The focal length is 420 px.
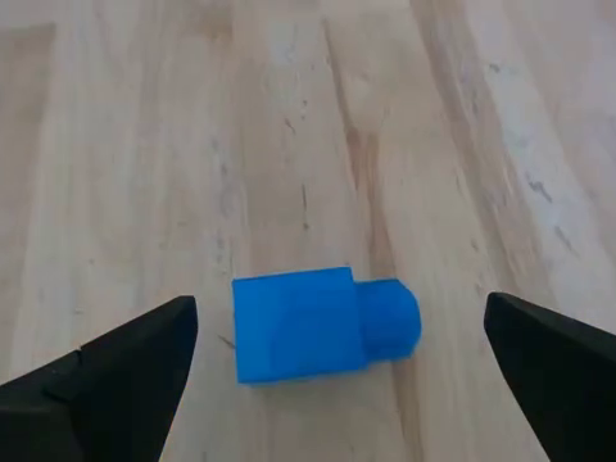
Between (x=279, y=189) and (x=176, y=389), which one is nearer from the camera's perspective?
(x=176, y=389)

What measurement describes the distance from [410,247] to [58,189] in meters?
0.153

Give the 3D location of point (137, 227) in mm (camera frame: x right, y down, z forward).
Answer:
(-71, -1, 173)

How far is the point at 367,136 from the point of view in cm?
18.9

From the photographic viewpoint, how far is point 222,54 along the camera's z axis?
207 mm

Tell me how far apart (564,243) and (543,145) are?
0.046 m

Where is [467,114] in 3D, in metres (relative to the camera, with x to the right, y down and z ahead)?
(0.074, -0.054, 0.193)

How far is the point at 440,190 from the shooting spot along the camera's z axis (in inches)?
7.04

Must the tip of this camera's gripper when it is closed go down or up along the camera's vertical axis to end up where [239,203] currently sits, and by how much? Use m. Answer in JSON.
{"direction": "up", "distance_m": 0.032}

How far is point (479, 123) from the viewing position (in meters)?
0.191

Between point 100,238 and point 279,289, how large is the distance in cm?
8.7

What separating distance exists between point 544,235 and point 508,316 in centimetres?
9.1

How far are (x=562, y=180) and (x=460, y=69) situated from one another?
70 millimetres

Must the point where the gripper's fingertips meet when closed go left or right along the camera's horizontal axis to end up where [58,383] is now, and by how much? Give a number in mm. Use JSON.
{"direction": "left", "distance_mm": 46}

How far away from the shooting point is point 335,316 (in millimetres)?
131

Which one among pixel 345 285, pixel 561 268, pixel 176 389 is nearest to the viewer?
pixel 176 389

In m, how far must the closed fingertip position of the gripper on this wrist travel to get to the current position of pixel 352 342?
0.025

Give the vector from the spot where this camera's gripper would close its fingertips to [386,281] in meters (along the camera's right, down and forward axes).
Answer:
(0.019, -0.003, 0.035)

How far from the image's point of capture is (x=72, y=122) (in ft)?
0.632

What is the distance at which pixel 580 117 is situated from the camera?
0.192 m

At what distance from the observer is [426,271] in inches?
6.51

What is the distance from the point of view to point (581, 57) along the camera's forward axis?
20.5 centimetres

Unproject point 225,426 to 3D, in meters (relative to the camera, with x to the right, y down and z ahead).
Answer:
(-0.029, 0.069, 0.145)

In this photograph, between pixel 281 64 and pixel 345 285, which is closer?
pixel 345 285

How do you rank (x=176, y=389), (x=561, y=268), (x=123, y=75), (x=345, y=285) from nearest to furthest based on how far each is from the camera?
(x=176, y=389) → (x=345, y=285) → (x=561, y=268) → (x=123, y=75)

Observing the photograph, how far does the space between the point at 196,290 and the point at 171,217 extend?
0.034 m

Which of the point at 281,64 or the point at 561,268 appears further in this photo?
the point at 281,64
